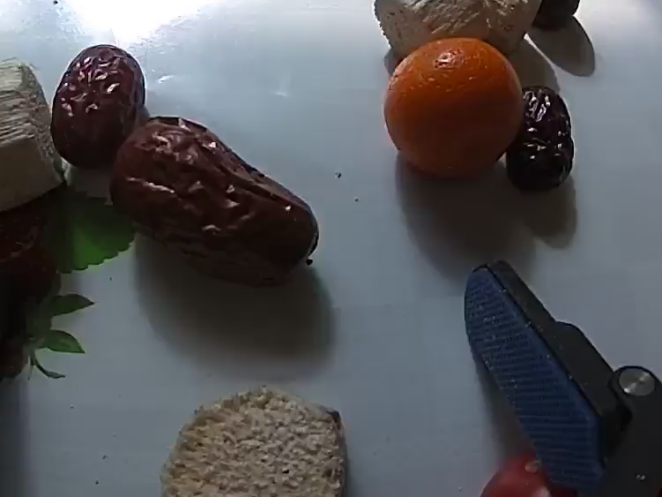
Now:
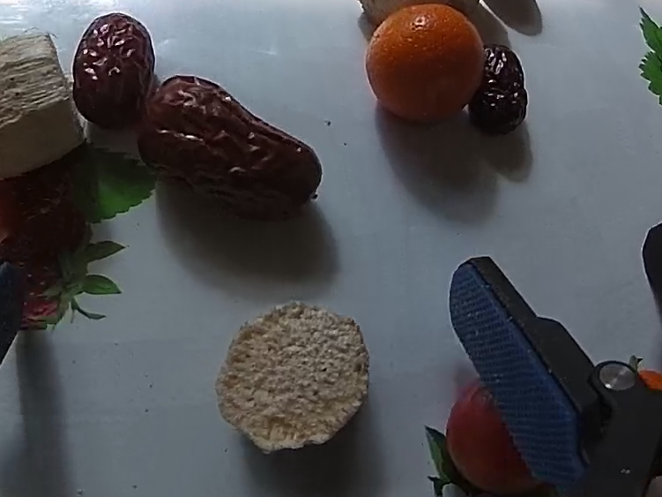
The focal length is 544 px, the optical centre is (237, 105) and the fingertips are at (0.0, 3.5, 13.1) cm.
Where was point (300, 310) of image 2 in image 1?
[266, 399]
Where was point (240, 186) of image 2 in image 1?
[214, 247]
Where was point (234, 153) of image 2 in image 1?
[209, 208]
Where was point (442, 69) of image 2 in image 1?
[468, 114]
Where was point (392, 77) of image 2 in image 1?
[411, 122]
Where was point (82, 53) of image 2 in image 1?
[62, 87]
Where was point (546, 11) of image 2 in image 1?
[599, 48]
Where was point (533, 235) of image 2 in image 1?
[572, 310]
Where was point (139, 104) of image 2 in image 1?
[118, 146]
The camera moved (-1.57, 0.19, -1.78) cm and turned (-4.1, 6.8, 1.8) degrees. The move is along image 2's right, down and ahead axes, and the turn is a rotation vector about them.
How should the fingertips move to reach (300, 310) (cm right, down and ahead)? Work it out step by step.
In image 1: (266, 399)
Lens distortion: noticeable, but triangulation still works here
Without the rotation = (266, 399) rotated by (4.1, -6.8, -1.8) degrees = (210, 350)
Shift in x = 210 - 300 = -90 px
Pixels from centre = 210 - 237 = -27 px
Depth = (focal length * move right - pixels from centre * move ahead) / shift = (544 * (-1.57) - (-27) * (-1.78)) / (-90) = (-854.08 - 48.06) / (-90) = -902.14 / (-90) = 10.0 cm
Right of the camera: about 1.2 cm
Down from the camera: about 4.0 cm
Offset = (right, down, depth) - fingertips = (1.2, 4.0, 10.0) - (0.0, 3.5, 13.1) = (1.2, 0.5, -3.1) cm
Would closing now pinch that exact spot? maybe
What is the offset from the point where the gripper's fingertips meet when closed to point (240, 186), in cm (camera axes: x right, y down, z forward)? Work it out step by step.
In image 1: (214, 247)
Lens distortion: small
Without the rotation = (214, 247) rotated by (4.1, -6.8, -1.8) degrees = (153, 209)
Shift in x = 153 - 240 = -87 px
Pixels from centre = 153 - 237 = -84 px
Depth = (focal length * move right - pixels from centre * move ahead) / shift = (544 * (-1.57) - (-84) * (-1.78)) / (-87) = (-854.08 - 149.52) / (-87) = -1003.6 / (-87) = 11.5 cm
Right of the camera = (x - centre x) * depth / focal length = (240 - 237) * 11.5 / 544 = 0.1 cm
Down from the camera = (y - centre y) * depth / focal length = (186 - 105) * 11.5 / 544 = 1.7 cm
Offset = (right, down, depth) - fingertips = (0.1, 1.7, 11.5) - (0.0, 3.5, 13.1) = (0.1, -1.8, -1.6) cm
Would closing now pinch that exact spot? no
